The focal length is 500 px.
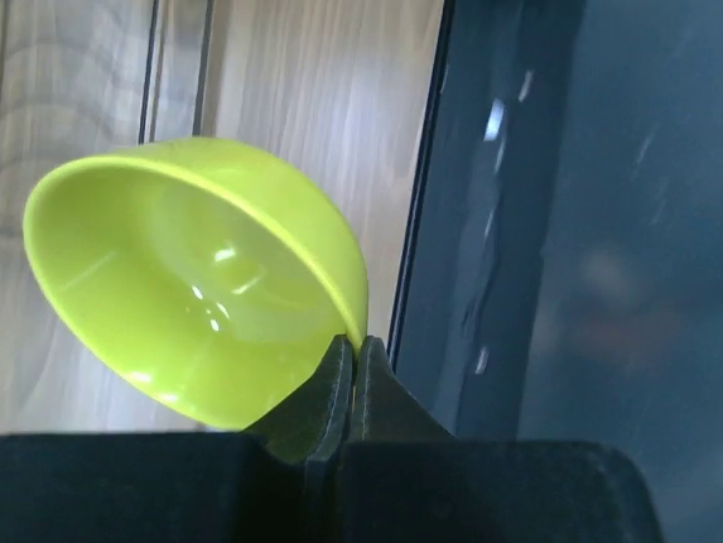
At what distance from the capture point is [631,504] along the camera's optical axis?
0.03 metres

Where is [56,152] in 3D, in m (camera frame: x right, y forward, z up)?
(-0.201, 0.332, 0.078)

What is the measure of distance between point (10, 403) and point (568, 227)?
0.46m

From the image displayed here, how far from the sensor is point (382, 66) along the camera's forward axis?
15.66 inches

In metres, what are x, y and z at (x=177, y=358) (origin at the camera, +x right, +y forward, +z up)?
(-0.066, 0.179, -0.031)

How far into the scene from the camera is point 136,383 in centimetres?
17.2

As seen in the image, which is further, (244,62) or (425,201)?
(425,201)

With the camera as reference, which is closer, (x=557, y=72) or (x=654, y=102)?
(x=557, y=72)

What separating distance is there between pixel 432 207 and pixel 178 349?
276 millimetres

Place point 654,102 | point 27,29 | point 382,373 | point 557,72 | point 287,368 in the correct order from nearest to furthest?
point 382,373
point 287,368
point 27,29
point 557,72
point 654,102

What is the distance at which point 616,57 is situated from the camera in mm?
464

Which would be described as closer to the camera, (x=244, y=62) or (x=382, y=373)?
(x=382, y=373)

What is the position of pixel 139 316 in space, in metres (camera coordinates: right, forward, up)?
(-0.077, 0.173, -0.016)

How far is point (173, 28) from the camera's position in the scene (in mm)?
352

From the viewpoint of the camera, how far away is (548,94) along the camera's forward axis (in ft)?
1.45

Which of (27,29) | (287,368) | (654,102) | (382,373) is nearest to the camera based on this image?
(382,373)

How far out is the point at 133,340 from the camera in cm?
17.1

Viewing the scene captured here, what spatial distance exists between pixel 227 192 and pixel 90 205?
2.31 inches

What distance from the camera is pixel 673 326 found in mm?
487

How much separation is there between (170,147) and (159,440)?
0.11m

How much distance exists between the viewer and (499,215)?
429 millimetres

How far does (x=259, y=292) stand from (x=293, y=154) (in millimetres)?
219

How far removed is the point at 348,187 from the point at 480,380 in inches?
7.84
